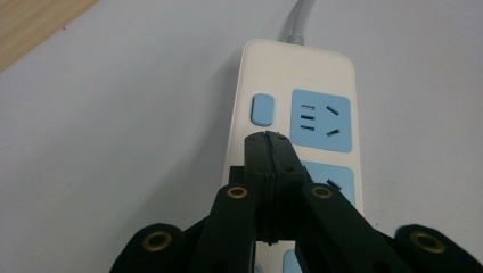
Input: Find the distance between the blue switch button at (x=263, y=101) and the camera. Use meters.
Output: around 0.134 m
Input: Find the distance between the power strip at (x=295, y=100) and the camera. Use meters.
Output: around 0.137 m
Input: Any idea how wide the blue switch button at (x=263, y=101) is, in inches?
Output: around 0.5 in
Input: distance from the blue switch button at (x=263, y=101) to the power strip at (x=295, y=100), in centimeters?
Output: around 1.8 cm
